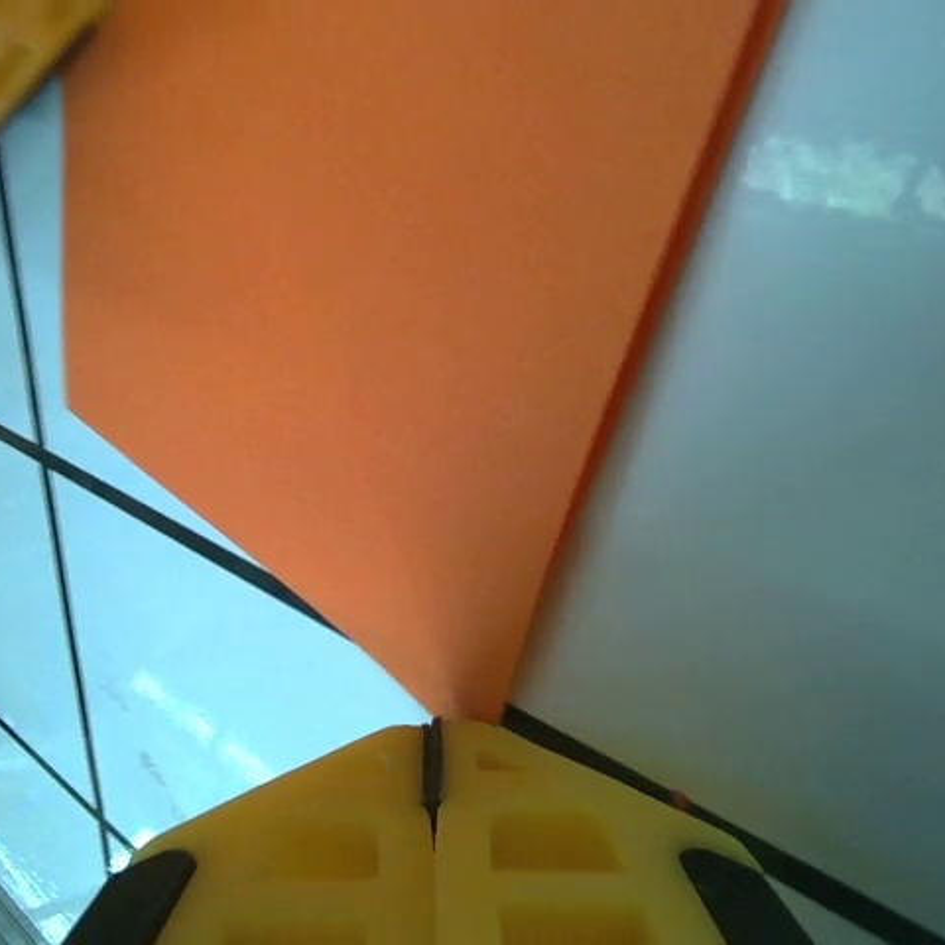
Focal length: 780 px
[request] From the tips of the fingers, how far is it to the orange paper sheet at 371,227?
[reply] 63 mm
